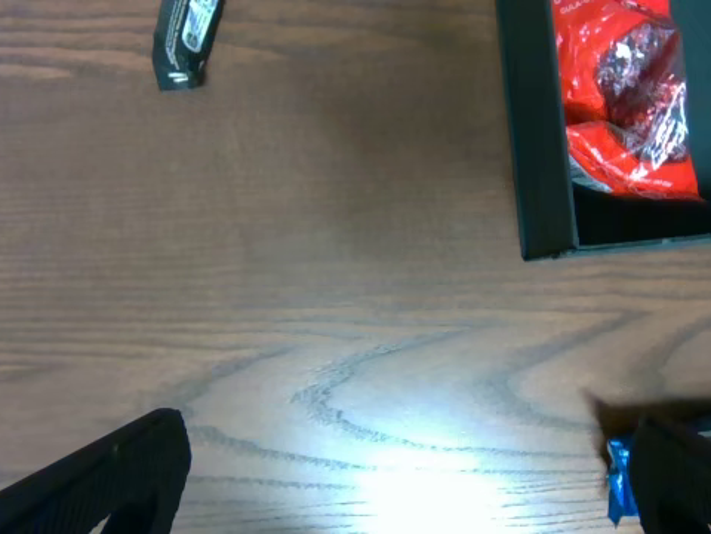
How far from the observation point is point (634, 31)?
0.760ft

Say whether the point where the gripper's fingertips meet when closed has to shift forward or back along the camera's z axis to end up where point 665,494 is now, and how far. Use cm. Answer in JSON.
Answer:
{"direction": "back", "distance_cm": 1.9}

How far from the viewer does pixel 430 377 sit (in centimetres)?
29.3

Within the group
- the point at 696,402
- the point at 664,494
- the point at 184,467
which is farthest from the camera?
the point at 696,402

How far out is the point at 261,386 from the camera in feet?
0.991

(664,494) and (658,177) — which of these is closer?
(664,494)

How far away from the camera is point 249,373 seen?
0.994 ft

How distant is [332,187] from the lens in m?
0.302

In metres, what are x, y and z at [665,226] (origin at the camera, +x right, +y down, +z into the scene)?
(0.192, -0.025, 0.279)

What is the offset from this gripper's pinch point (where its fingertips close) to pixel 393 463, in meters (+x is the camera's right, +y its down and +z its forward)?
(0.015, 0.087, 0.199)

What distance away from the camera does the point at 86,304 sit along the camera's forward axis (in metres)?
0.313

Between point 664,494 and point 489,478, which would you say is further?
point 489,478

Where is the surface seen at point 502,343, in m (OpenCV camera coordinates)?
(0.091, 0.047, 0.290)

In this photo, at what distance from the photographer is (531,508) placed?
0.285 metres

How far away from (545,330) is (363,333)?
0.370 ft

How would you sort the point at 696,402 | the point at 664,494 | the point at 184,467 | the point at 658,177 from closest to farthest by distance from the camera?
the point at 664,494 → the point at 184,467 → the point at 658,177 → the point at 696,402

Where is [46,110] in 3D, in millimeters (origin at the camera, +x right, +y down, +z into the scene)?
(-191, -97, 319)

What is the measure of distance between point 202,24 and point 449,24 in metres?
0.150

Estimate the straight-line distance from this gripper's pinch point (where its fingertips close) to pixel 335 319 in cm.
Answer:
20.6

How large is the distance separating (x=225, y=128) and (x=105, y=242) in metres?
0.102

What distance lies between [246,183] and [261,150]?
2.2 cm

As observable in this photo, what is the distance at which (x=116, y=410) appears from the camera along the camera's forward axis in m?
0.309

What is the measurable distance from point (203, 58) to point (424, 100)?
5.42 inches

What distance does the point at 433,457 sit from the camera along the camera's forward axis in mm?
291

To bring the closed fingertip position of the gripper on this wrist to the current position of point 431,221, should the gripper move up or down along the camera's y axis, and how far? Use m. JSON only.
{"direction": "up", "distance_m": 0.062}

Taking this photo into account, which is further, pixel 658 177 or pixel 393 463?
pixel 393 463

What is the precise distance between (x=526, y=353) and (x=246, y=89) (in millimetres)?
240
